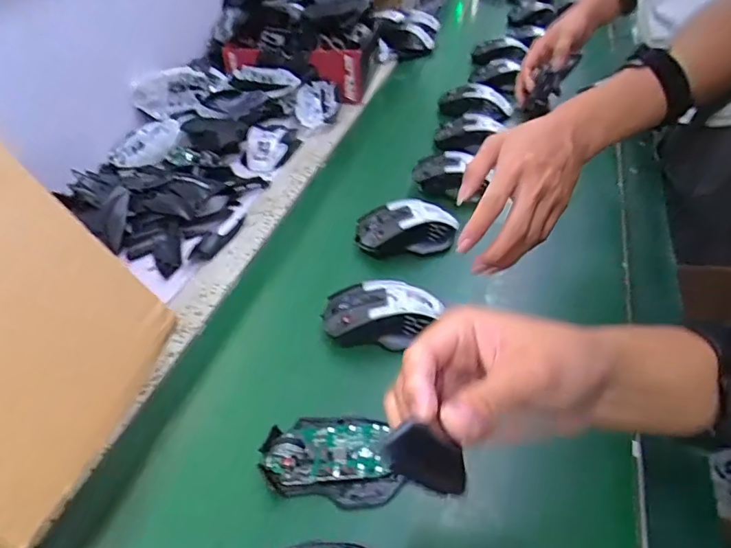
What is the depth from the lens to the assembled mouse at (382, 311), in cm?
52.1
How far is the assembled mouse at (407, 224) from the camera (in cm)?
61.7
